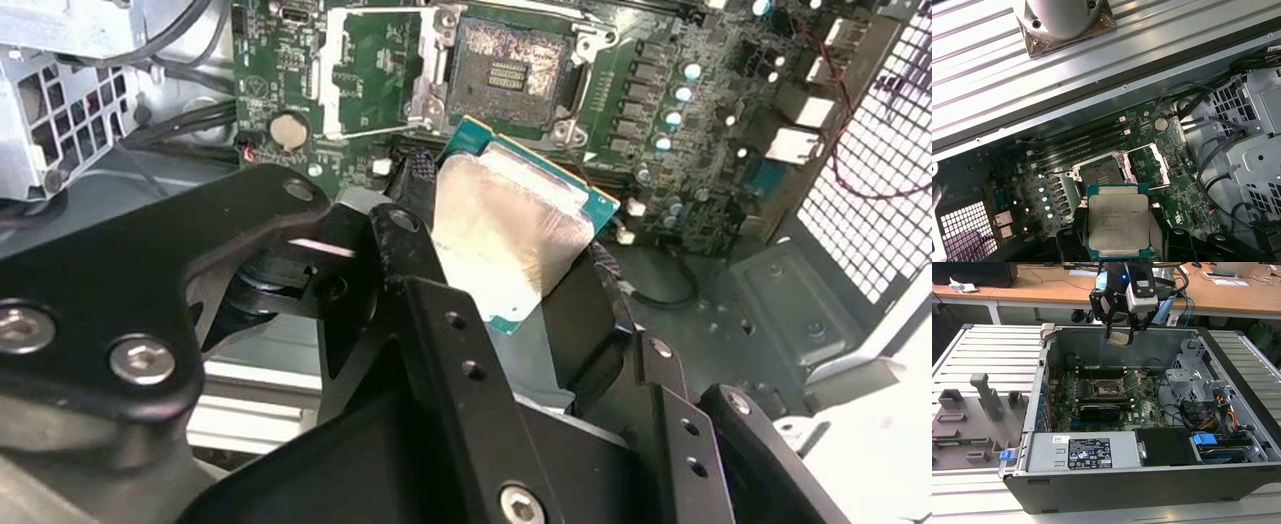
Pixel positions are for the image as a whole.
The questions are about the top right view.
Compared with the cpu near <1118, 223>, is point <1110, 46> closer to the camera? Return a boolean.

False

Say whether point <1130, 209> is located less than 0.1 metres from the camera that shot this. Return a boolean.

False

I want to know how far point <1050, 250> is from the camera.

The depth is 10.3 centimetres.

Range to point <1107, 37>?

Approximately 37.0 centimetres.

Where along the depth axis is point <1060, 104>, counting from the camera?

Depth: 19.2 centimetres.

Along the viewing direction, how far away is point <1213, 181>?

It's roughly 33.1 centimetres from the lens.

